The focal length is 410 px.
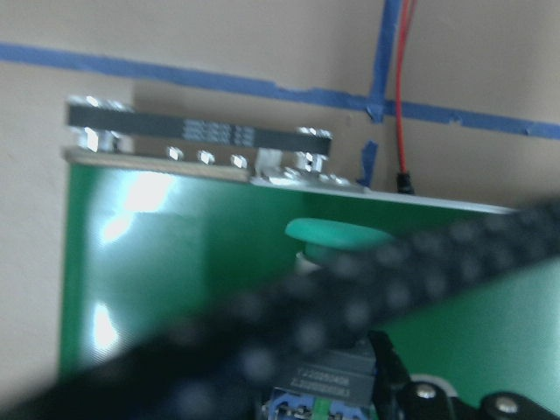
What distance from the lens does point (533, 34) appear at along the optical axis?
0.230 m

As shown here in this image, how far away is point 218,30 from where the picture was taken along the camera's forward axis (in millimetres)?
216

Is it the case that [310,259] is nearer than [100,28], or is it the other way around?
[310,259]

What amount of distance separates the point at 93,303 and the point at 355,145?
16.0 cm

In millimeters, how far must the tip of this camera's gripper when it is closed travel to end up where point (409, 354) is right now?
61

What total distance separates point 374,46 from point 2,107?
0.202 metres

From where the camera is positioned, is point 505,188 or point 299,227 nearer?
point 299,227

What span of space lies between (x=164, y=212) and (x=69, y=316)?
0.067 metres

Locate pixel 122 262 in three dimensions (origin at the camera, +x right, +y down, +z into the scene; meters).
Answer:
(-0.071, 0.023, 0.179)

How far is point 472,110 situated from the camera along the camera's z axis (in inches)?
9.28

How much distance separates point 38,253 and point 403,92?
0.229 m

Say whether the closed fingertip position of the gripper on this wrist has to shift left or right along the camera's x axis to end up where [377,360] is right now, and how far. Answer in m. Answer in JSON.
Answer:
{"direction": "right", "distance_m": 0.019}

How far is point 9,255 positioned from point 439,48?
0.271 m

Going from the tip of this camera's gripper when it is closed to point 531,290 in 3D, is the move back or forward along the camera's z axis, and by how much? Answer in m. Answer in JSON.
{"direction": "forward", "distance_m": 0.033}

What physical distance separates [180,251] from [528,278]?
0.535 ft

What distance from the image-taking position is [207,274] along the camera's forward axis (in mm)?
180

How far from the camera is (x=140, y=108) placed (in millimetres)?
220

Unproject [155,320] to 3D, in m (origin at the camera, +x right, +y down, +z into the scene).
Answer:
(-0.058, 0.049, 0.184)

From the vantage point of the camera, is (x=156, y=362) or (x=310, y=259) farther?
(x=310, y=259)

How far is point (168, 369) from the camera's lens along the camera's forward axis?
0.118 meters

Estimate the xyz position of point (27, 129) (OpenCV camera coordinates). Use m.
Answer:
(-0.136, -0.044, 0.217)

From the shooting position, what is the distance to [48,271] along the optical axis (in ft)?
0.779

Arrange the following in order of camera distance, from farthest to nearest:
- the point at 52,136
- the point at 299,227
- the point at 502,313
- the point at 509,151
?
1. the point at 509,151
2. the point at 52,136
3. the point at 502,313
4. the point at 299,227

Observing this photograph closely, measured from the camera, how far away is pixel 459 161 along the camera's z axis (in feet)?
0.795

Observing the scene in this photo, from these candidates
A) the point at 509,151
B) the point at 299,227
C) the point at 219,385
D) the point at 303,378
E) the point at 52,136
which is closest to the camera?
the point at 219,385

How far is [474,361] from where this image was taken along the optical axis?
199 mm

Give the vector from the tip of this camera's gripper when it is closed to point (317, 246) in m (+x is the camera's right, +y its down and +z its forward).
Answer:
(0.002, -0.043, 0.007)
